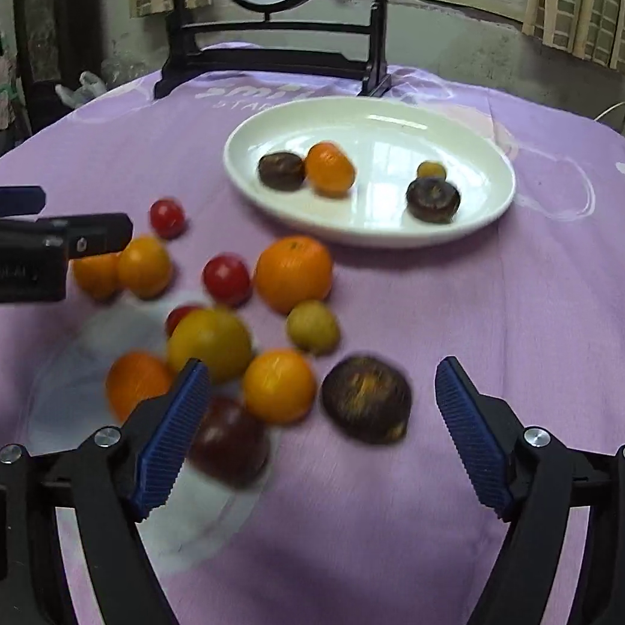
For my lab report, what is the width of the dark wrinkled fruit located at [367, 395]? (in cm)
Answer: 4cm
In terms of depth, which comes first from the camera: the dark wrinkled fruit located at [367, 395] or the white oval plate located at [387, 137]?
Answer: the dark wrinkled fruit
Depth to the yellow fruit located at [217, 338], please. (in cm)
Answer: 16cm
